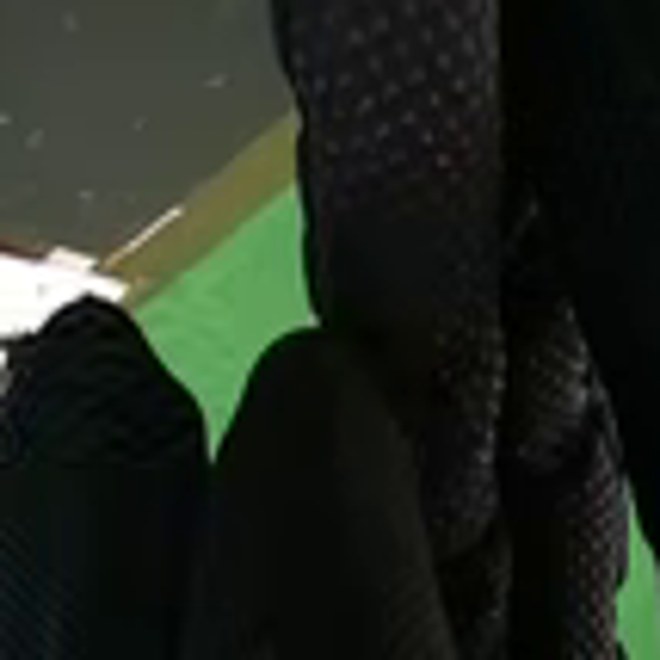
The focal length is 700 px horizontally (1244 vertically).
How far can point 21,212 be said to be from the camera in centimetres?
20.6

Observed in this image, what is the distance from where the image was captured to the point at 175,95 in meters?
0.212

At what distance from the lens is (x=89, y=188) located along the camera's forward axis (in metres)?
0.223

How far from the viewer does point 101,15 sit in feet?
0.505

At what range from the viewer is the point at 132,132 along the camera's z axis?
0.695 feet

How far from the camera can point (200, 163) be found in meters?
0.275
